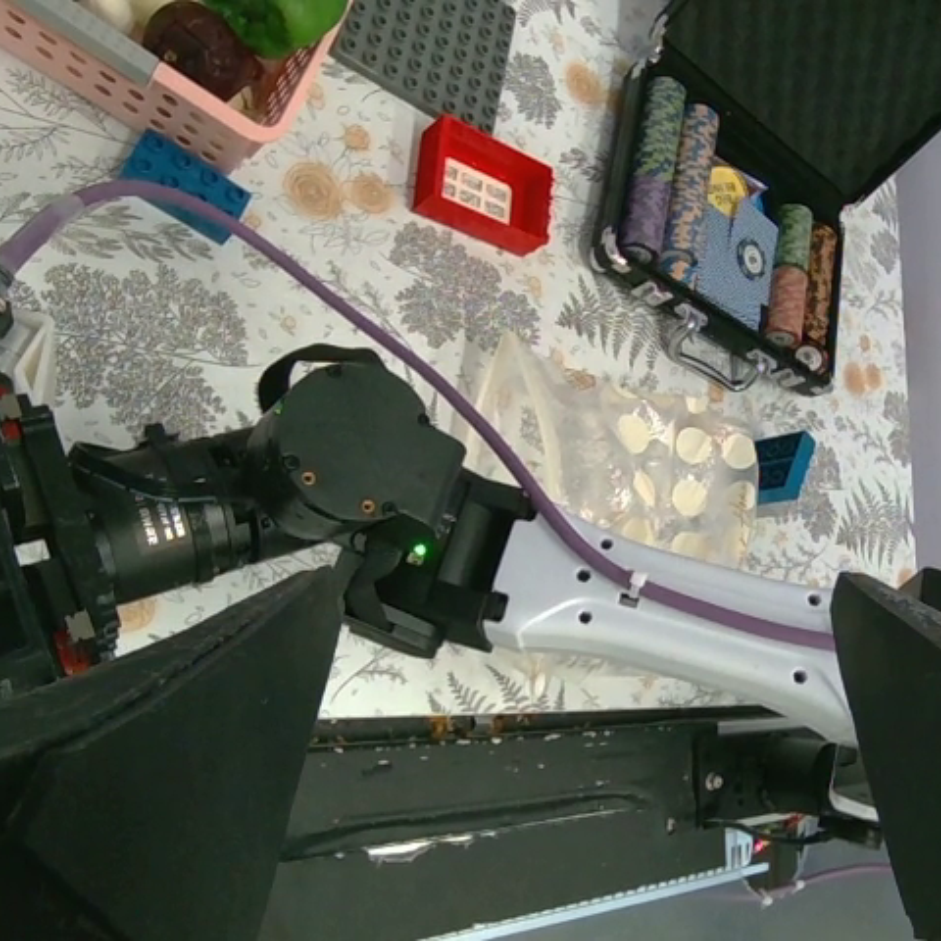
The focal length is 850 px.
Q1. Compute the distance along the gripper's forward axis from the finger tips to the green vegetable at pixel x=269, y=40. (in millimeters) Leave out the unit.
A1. 396

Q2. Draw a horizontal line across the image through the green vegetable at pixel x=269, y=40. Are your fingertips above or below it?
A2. below

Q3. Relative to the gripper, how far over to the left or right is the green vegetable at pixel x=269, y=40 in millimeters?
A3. left by 176

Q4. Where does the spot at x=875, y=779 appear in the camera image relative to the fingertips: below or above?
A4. below

